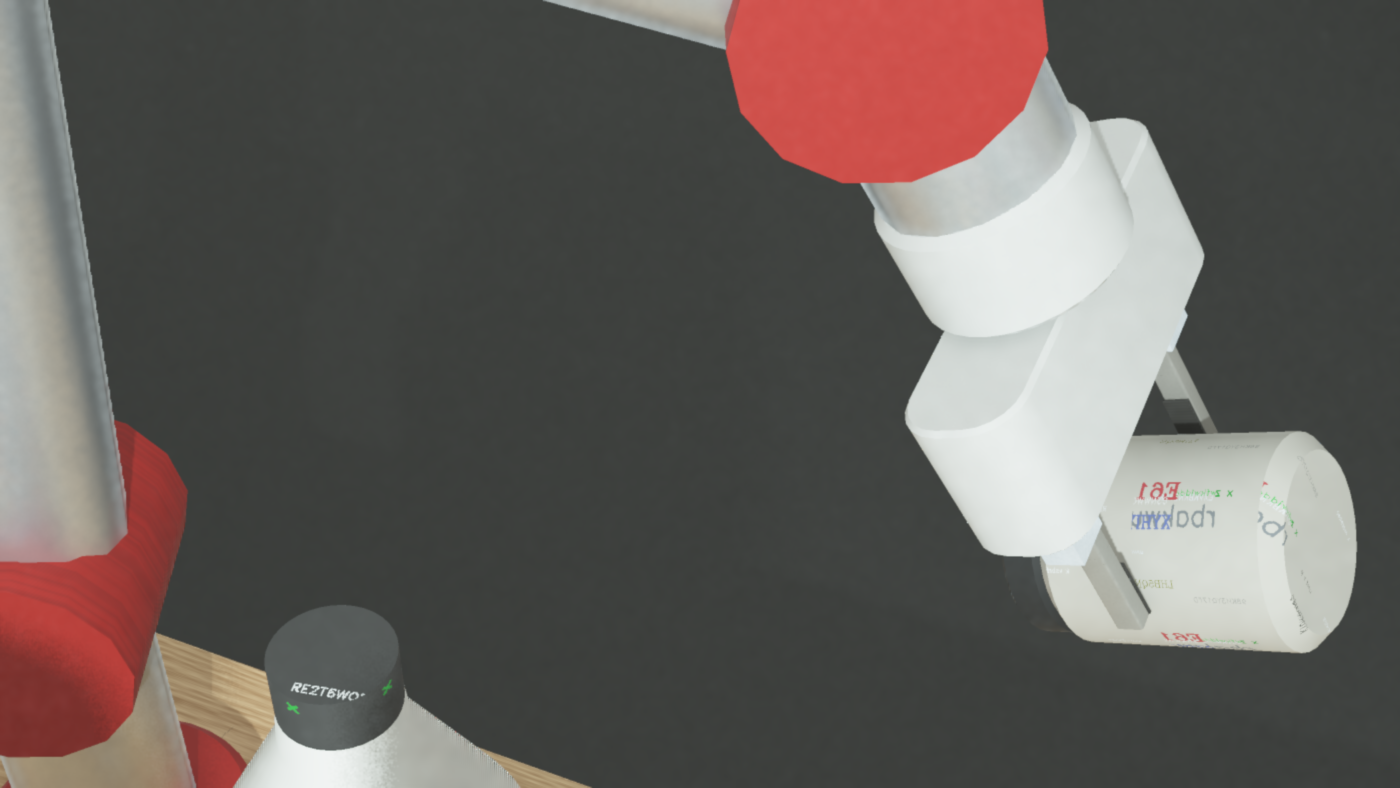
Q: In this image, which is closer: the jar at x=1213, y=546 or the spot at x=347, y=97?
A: the jar at x=1213, y=546
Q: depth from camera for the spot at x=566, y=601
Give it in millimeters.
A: 1680 mm
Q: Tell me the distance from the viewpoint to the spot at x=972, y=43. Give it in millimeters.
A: 462 mm
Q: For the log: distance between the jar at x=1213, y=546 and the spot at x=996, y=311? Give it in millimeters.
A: 117 mm
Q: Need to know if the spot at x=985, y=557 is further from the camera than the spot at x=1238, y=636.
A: yes
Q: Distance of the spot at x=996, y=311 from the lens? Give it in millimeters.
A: 525 mm
